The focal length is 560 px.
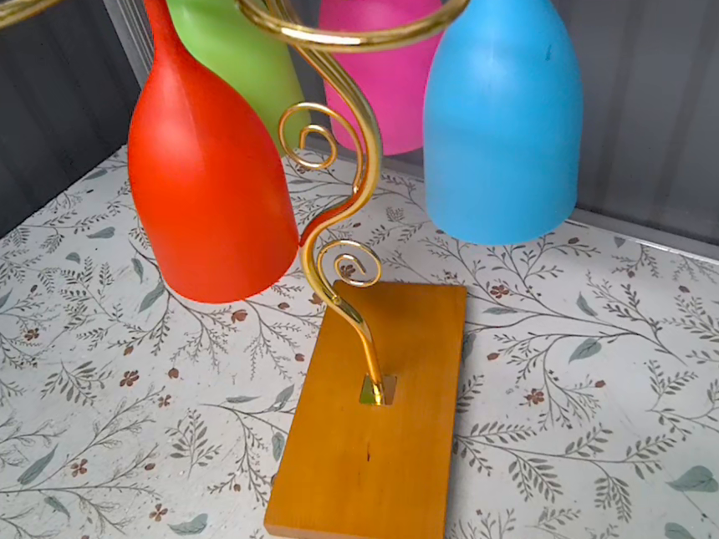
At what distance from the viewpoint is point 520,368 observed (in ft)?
1.456

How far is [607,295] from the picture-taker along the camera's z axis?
48.0 cm

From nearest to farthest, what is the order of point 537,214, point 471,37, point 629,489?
point 471,37 < point 537,214 < point 629,489

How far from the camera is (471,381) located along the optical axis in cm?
44.3

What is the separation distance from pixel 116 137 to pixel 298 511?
634mm

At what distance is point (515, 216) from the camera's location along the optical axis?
266 mm

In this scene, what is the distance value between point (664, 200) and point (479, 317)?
20.9 cm

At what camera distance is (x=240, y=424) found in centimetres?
45.1

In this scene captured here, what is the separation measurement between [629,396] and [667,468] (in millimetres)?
57

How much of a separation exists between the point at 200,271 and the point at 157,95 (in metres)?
0.082

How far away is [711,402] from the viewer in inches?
15.58

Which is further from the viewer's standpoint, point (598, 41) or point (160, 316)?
point (160, 316)

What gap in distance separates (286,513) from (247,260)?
6.84 inches

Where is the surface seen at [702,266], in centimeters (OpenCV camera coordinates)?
(30.7, -0.2, 48.1)

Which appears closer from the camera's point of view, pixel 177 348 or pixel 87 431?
pixel 87 431

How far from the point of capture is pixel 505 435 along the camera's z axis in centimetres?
40.6

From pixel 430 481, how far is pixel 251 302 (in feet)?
0.825

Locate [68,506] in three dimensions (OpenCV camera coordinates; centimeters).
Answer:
(-21.7, 16.7, 42.8)

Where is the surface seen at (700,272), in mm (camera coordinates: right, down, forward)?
(302, 3, 478)

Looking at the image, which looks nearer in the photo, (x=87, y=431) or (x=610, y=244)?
(x=87, y=431)

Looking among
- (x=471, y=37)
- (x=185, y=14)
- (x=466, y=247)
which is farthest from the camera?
(x=466, y=247)

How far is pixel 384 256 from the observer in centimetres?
55.8

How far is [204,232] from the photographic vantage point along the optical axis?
0.931ft
